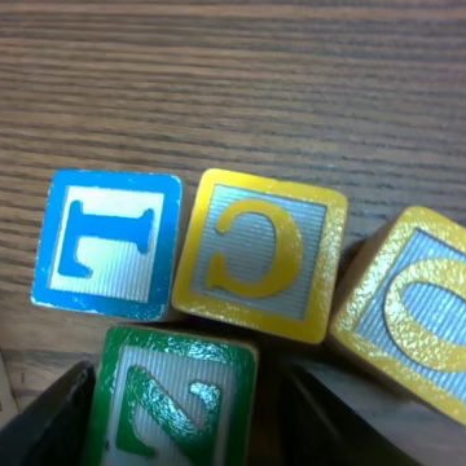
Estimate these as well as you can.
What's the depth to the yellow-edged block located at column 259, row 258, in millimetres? ~81mm
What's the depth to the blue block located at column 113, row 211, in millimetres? ~88mm
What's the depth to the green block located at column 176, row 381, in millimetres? ~82mm
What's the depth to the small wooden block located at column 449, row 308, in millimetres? ~74mm
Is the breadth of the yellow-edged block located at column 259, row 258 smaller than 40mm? Yes
